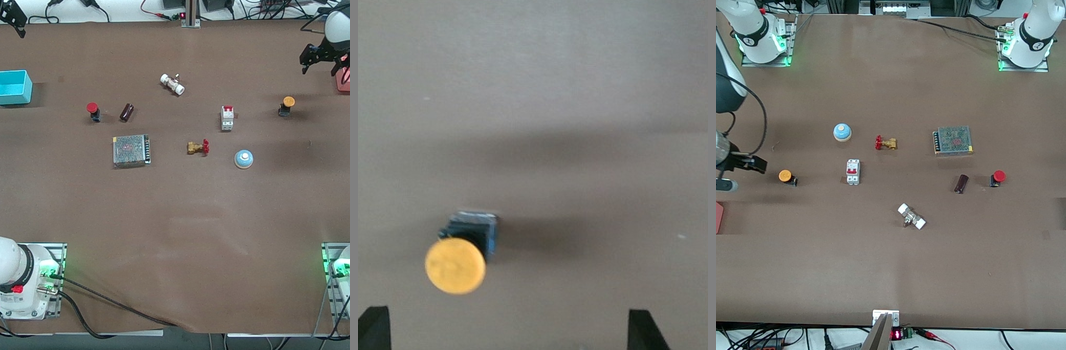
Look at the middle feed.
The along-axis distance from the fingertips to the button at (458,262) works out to 10.4 cm.
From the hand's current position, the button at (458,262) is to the left.
